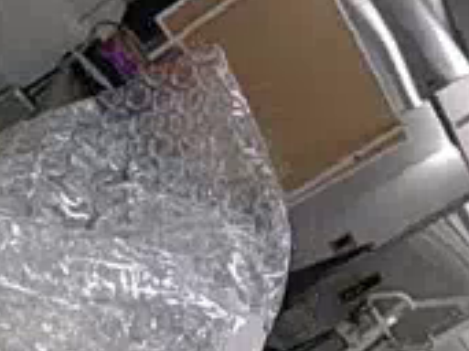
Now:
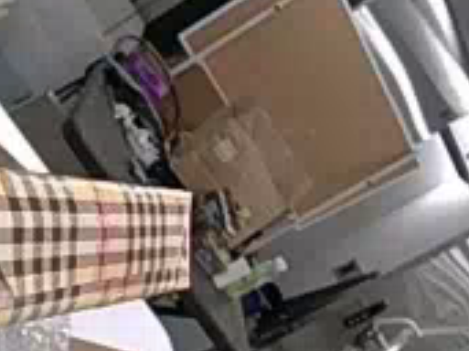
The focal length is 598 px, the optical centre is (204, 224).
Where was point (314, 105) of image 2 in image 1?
[297, 82]
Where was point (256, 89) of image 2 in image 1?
[238, 68]
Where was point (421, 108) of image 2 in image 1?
[410, 75]
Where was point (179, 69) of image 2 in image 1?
[158, 53]
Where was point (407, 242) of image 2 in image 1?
[401, 212]
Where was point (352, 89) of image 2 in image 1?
[335, 63]
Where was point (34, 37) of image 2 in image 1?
[7, 27]
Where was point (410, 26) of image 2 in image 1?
out of view
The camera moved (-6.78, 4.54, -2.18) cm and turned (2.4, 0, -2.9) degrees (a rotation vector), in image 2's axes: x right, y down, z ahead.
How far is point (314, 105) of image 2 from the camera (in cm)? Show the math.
In image 1: (297, 82)
Lens distortion: small
Without the rotation = (297, 82) rotated by (-2.4, 0, 2.9) degrees = (303, 113)
Parallax in x = 303 - 314 = -11 px
Pixels from centre = 303 - 204 = 99 px
Depth = (focal length * move right - pixels from centre * move ahead) / parallax = (598 * (-6.78) - 99 * (-2.18)) / (-11) = (-4054.44 - (-215.82)) / (-11) = -3838.62 / (-11) = 349.0 cm
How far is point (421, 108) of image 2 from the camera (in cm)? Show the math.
In image 1: (410, 75)
Lens distortion: small
Without the rotation = (410, 75) rotated by (-2.4, 0, 2.9) degrees = (415, 112)
Parallax in x = 415 - 421 = -6 px, too small to triangulate
Depth: about 411.0 cm
